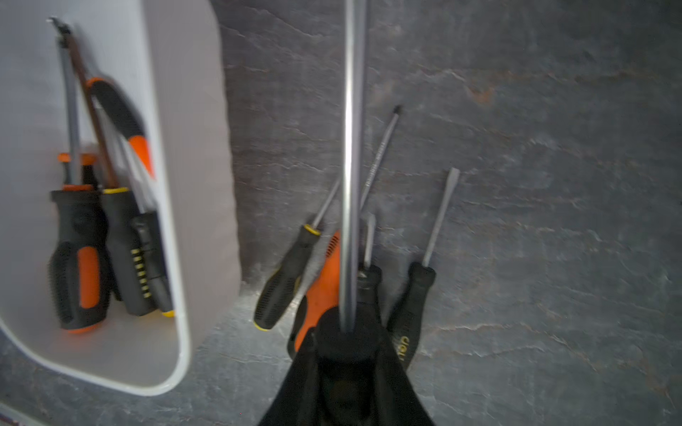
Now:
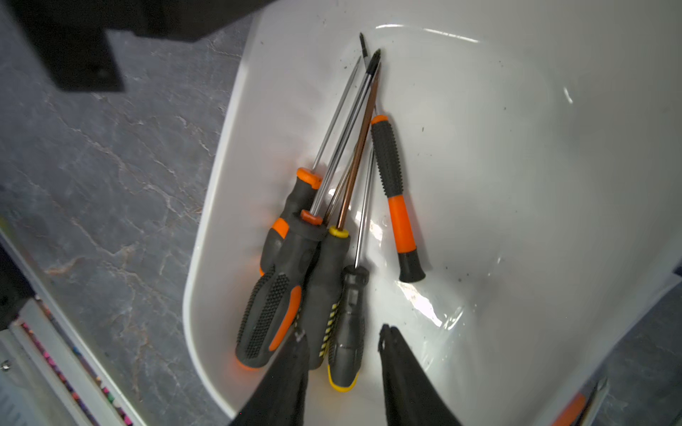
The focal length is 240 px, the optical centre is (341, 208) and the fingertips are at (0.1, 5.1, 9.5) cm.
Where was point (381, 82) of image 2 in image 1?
[85, 50]
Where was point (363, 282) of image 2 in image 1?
[147, 220]
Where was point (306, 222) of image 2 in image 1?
[65, 191]
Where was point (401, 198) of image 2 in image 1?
[140, 138]
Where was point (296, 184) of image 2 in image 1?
[63, 167]
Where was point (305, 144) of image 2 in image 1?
[60, 130]
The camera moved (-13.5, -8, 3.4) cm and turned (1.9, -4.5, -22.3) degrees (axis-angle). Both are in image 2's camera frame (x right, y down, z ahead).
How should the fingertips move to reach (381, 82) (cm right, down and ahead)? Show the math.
Match in image 1: (85, 50)
Lens distortion: small
Corrected for the turn = (85, 50) rotated by (-1.9, 4.5, 22.3) degrees = (196, -3)
Disparity in x = 196 - 381 = -185 px
Pixels from centre = 196 - 341 = -145 px
Depth = (focal length * move right - pixels from centre * move ahead) / disparity = (240 * (-13.5) - (-145) * 3.4) / (-185) = (-3240 - (-493)) / (-185) = -2747 / (-185) = 14.8 cm
Right of the camera: about 2.5 cm
Down from the camera: about -7.3 cm
From the fingertips = (right, down, depth) - fingertips = (2.5, -7.3, 14.8) - (0.1, 5.1, 9.5) = (2.4, -12.4, 5.3) cm
Between the fingers? no
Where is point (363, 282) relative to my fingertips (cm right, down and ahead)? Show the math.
Match in image 1: (147, 220)
Lens distortion: small
Corrected for the turn = (147, 220) rotated by (-1.9, 4.5, 22.3) degrees = (184, 160)
Disparity in x = 184 - 363 = -179 px
Pixels from centre = 184 - 341 = -157 px
Depth = (focal length * move right - pixels from centre * move ahead) / disparity = (240 * (-13.5) - (-157) * 3.4) / (-179) = (-3240 - (-533.8)) / (-179) = -2706.2 / (-179) = 15.1 cm
Right of the camera: about 1.4 cm
Down from the camera: about 4.4 cm
From the fingertips = (right, down, depth) - fingertips = (1.4, 4.4, 15.1) - (0.1, 5.1, 9.5) = (1.3, -0.7, 5.6) cm
Between the fingers? no
